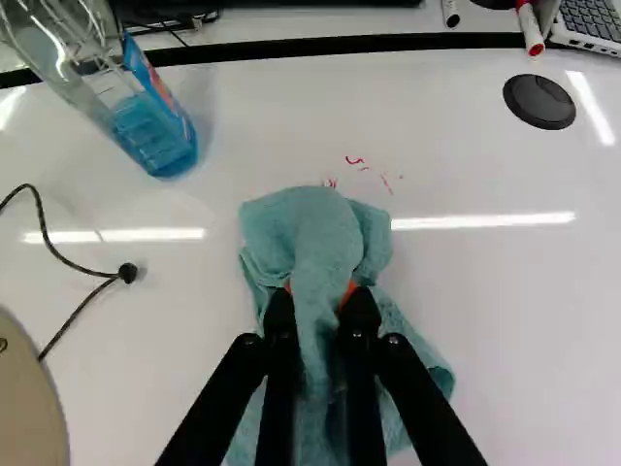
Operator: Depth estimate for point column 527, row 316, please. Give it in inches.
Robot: Depth: 7.9 in.
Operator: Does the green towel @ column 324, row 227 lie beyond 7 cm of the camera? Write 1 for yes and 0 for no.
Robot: 1
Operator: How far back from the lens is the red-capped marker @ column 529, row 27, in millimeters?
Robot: The camera is 296 mm from the red-capped marker @ column 529, row 27.
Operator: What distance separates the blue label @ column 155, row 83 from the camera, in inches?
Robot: Around 7.5 in.
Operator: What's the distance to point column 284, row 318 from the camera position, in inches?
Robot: Around 4.8 in.
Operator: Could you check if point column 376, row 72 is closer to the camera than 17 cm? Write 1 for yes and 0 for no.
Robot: 0
